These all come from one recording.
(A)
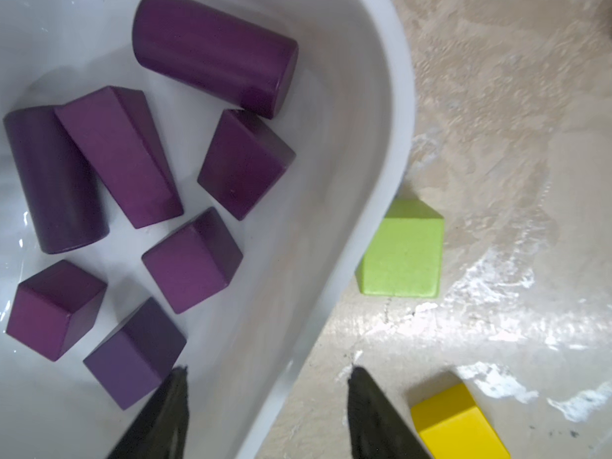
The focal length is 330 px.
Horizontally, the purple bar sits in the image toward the left.
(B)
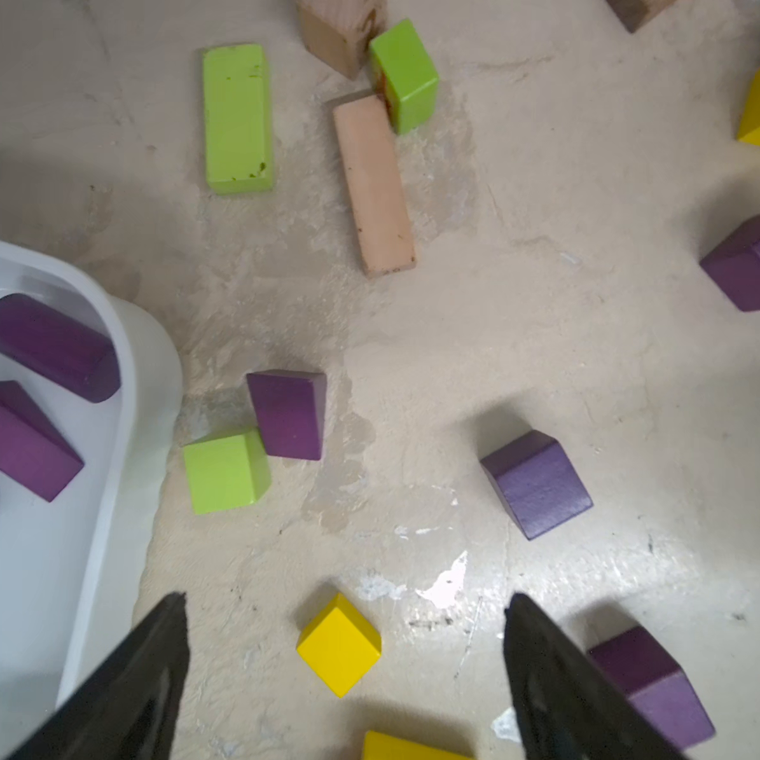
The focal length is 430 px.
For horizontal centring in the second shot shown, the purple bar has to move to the right.
